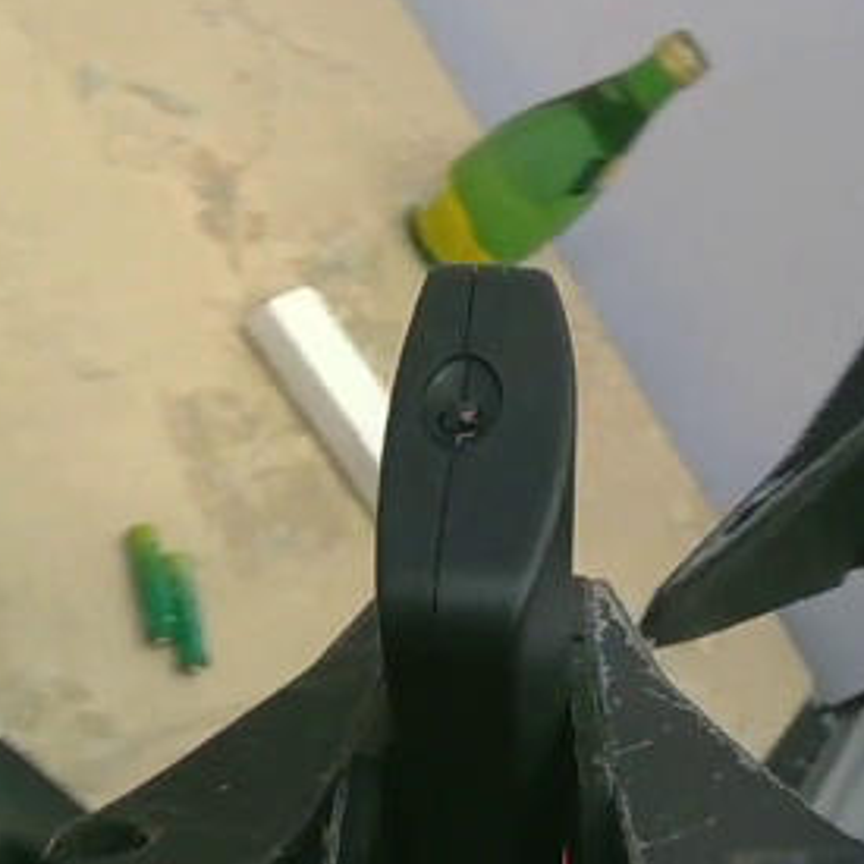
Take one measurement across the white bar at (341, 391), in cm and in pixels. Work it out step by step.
Actual size ≈ 3.7 cm
Edge pixels: (304, 417), (372, 371)
Size in the image = √((372 - 304)² + (417 - 371)²) = 82 px
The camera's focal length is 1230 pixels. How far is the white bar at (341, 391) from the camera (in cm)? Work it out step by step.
Distance from the camera = focal length × actual size / size in the image = 1230 × 3.7 / 82 = 55.5 cm
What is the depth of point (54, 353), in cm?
45.1
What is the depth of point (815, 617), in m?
0.84
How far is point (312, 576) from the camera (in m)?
0.49
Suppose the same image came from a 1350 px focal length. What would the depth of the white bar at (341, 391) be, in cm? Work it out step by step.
Distance from the camera = focal length × actual size / size in the image = 1350 × 3.7 / 82 = 60.9 cm
